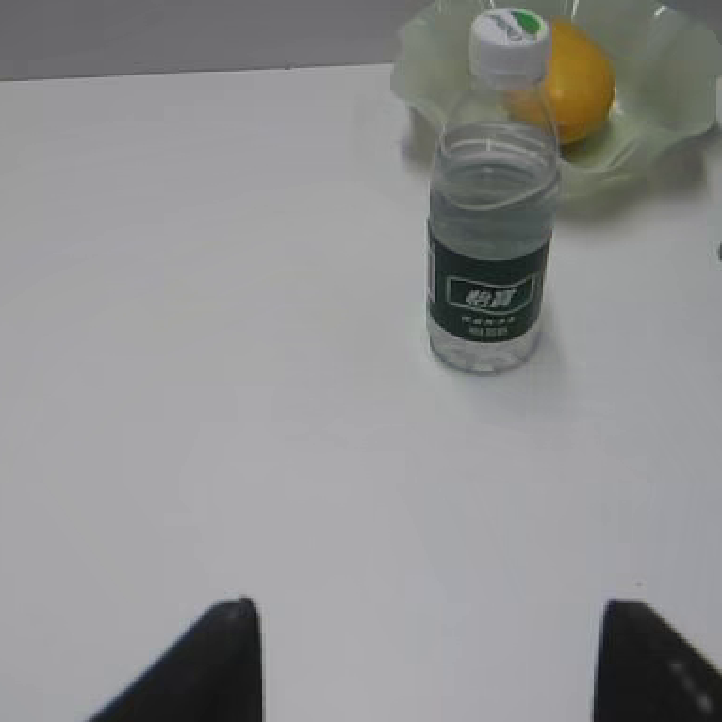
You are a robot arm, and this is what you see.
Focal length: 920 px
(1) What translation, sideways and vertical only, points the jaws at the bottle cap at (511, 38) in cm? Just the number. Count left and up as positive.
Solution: [-3.7, +8.3]
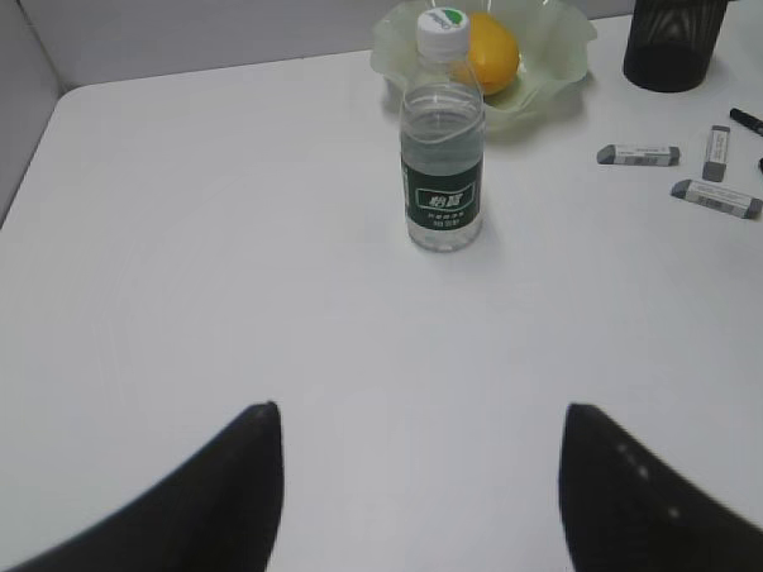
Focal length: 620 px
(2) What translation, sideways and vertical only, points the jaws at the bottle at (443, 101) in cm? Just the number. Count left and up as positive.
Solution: [-2.0, +4.0]
